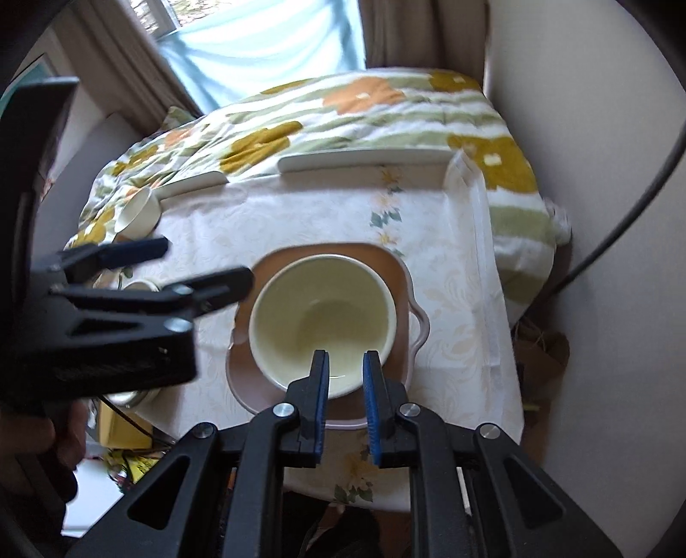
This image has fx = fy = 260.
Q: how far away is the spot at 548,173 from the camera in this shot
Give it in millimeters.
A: 556 mm
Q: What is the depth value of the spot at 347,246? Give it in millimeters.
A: 213 mm
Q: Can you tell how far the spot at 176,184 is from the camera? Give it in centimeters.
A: 38.9 cm
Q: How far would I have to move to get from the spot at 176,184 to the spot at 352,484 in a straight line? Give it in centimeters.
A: 52.9 cm
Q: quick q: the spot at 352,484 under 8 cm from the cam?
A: nope
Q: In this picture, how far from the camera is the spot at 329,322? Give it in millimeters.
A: 223 mm
